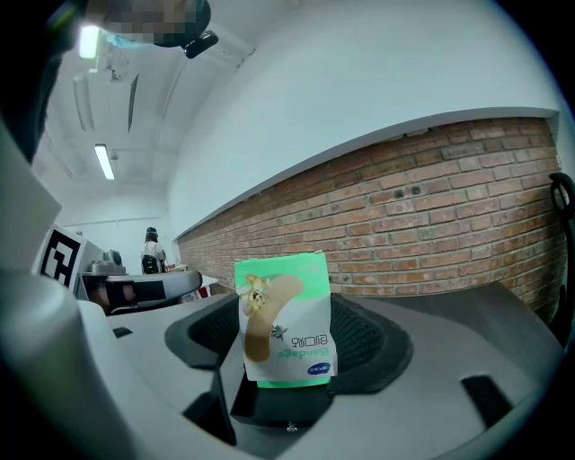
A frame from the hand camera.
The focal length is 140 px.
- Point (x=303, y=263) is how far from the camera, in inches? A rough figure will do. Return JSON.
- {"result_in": 4}
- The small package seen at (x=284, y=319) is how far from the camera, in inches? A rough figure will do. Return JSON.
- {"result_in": 3}
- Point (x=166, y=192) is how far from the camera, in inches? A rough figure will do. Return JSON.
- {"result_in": 116}
